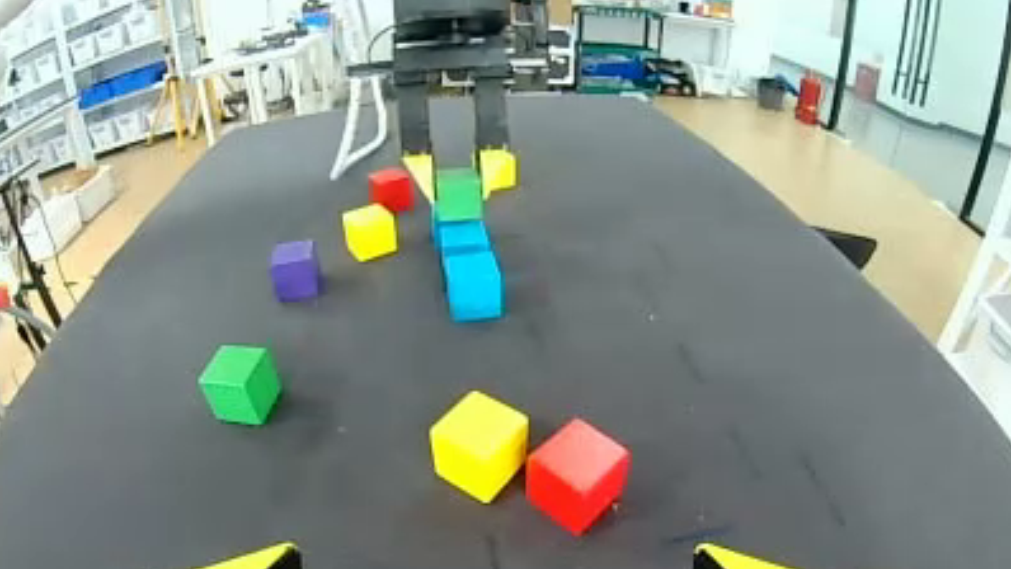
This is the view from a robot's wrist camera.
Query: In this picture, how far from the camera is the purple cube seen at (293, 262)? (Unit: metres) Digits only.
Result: 0.33
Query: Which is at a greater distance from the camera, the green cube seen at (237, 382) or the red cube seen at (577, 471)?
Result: green cube
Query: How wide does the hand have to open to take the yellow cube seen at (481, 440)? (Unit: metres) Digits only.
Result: 0.04
